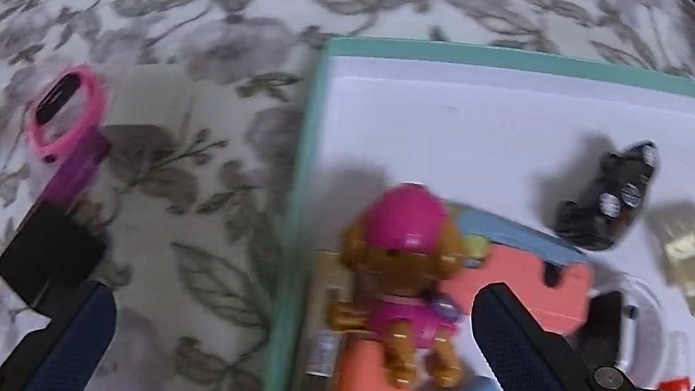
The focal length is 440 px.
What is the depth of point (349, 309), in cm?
16.0
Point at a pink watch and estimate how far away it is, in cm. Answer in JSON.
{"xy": [63, 114], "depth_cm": 26.5}
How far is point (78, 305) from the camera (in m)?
0.09
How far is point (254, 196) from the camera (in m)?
0.22
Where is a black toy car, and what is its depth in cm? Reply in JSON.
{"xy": [594, 222], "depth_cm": 15.6}
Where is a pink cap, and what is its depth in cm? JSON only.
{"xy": [406, 219], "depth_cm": 14.9}
